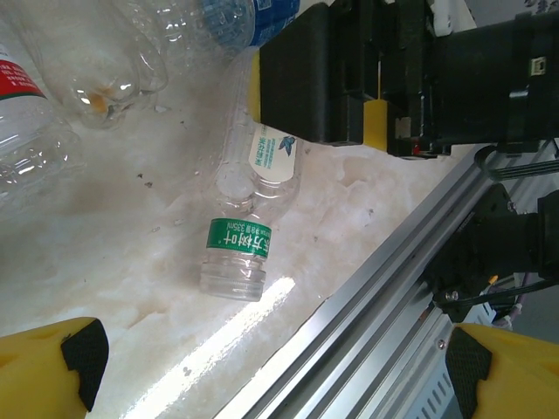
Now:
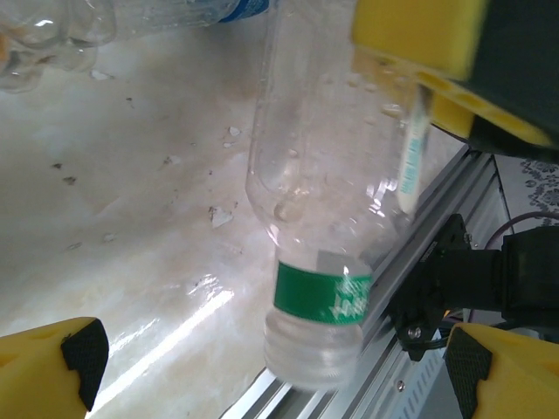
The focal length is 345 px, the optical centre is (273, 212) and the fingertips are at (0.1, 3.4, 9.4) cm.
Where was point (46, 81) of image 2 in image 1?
[128, 119]
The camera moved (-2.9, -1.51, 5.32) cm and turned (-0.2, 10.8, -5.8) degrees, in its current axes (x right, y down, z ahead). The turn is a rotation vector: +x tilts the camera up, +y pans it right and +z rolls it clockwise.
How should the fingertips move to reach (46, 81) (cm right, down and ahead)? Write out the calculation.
Same point in image 1: (128, 119)
Lens distortion: small
Without the rotation = (128, 119) rotated by (0.2, -10.8, 5.8) degrees = (56, 89)
Shift in x = 56 − 46 = 10 px
Pixels from centre = 56 − 273 = -217 px
Depth = (focal length × move right − pixels from centre × move ahead) / shift = (345 × (-2.9) − (-217) × 5.32) / 10 = (-1000.5 − (-1154.44)) / 10 = 153.94 / 10 = 15.4 cm
Right of the camera ≈ -10.3 cm
Down from the camera ≈ -6.0 cm
Offset = (right, down, depth) − fingertips = (-10.3, -6.0, 15.4) − (0.1, 3.4, 9.4) = (-10.4, -9.4, 6.0) cm
Is that point where the fingertips would close? no
